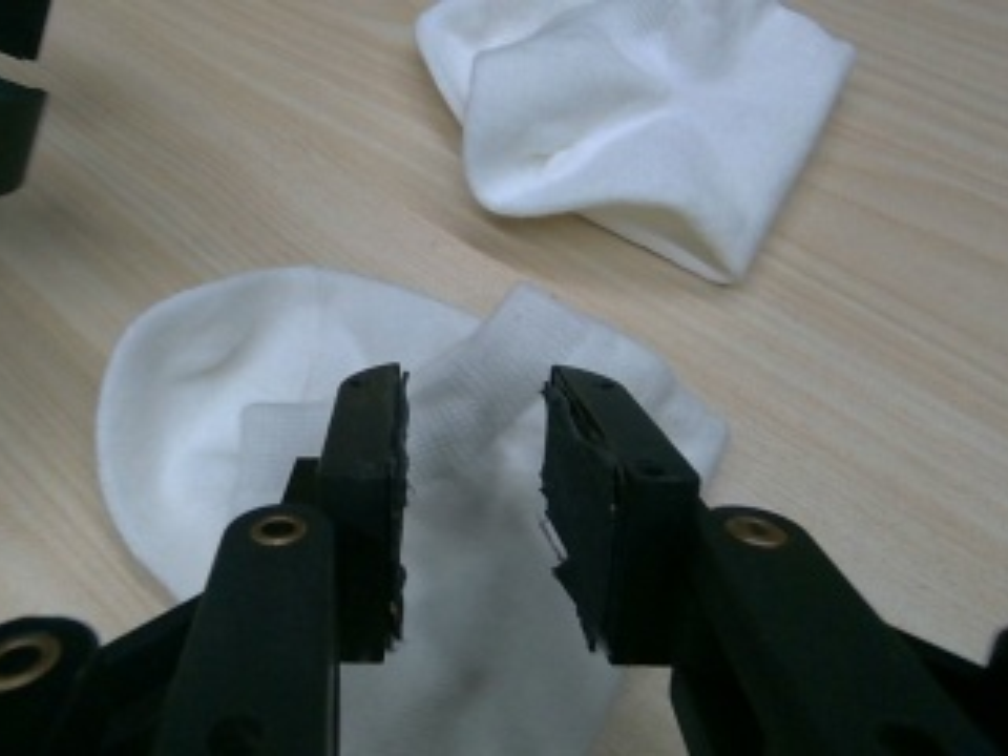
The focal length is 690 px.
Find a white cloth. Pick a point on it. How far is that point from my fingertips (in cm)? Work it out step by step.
Where the fingertips would meet: pixel (468, 417), depth ≈ 11.2 cm
White cloth: pixel (641, 105), depth ≈ 15.9 cm
Forward = object depth - fingertip depth = 15.9 - 11.2 = 4.7 cm
Right of the fingertips ≈ 4.4 cm
Down from the fingertips ≈ -7.0 cm
Straight-line distance = sqrt(forward^2 + right^2 + down^2) = sqrt(4.7^2 + 4.4^2 + (-7.0)^2) = 9.5 cm
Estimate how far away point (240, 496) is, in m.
0.125
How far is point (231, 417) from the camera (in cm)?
13.9
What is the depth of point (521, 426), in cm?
10.6
